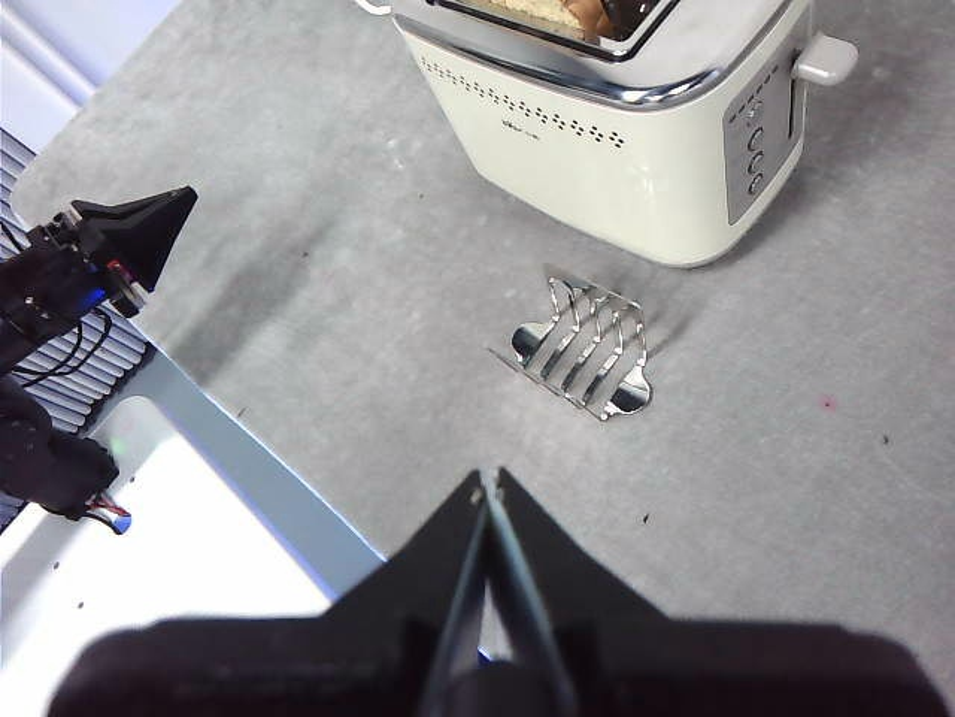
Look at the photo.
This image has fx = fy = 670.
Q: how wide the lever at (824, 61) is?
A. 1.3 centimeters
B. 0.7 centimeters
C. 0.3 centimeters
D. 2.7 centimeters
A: D.
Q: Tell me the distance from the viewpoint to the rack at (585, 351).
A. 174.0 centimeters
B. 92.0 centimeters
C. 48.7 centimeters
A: C.
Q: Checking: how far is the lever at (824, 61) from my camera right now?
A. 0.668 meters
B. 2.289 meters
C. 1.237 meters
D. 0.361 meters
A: D.
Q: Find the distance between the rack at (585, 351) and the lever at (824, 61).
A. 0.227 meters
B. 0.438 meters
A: A.
